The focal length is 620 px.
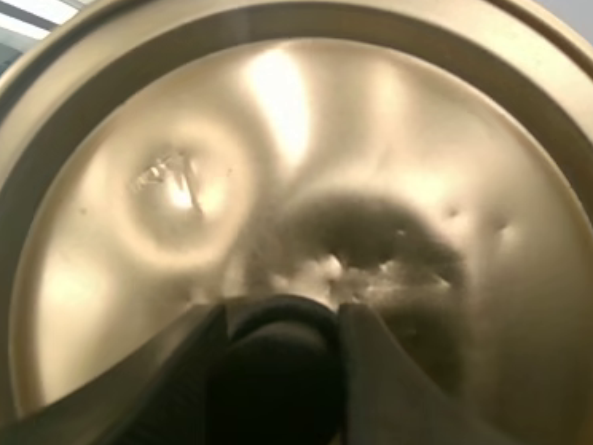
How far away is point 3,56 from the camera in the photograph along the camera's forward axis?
3.51 m

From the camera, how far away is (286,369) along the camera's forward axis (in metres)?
0.12

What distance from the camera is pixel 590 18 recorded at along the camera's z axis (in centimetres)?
39.0

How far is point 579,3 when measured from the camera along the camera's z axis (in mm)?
393
